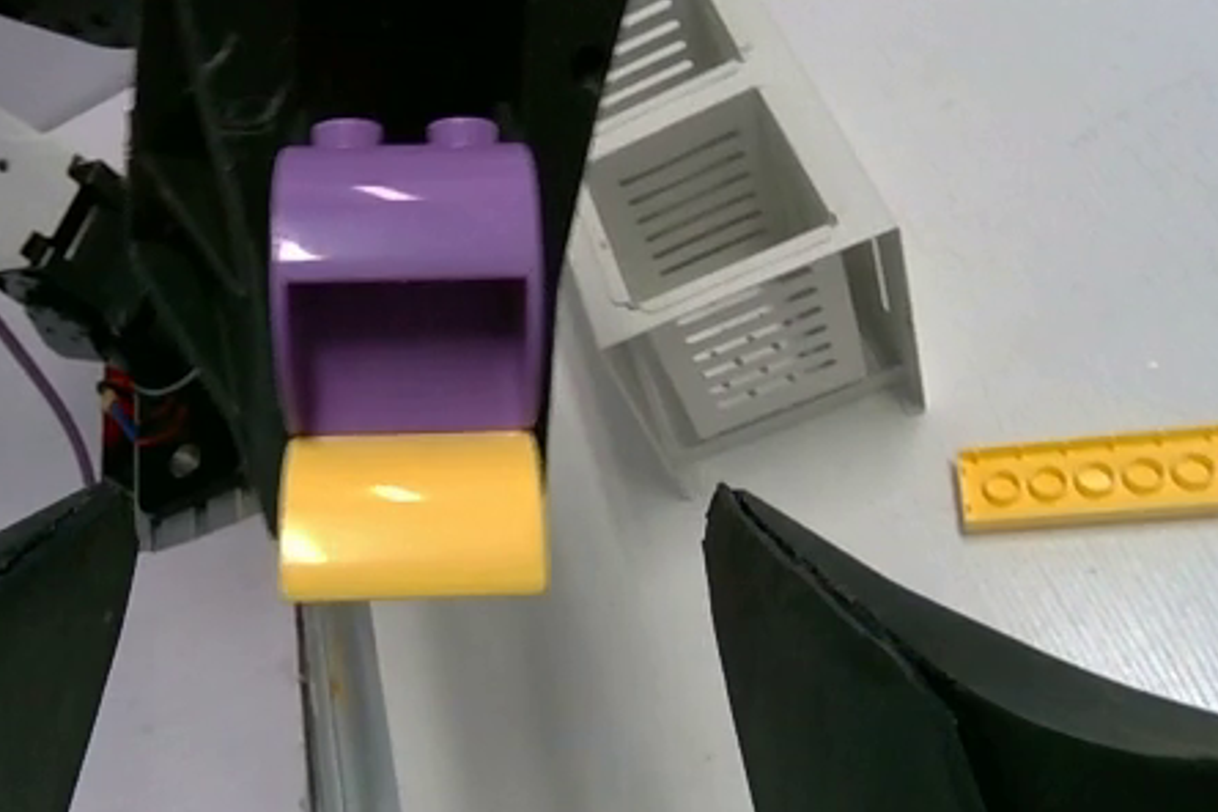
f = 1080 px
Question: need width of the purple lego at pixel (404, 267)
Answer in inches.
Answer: My estimate is 1.3 inches.

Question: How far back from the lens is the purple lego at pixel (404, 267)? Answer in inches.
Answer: 5.0 inches.

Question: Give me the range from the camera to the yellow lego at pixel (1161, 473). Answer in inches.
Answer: It's 15.4 inches away.

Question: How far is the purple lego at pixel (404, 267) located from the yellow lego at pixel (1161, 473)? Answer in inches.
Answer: It comes to 14.8 inches.

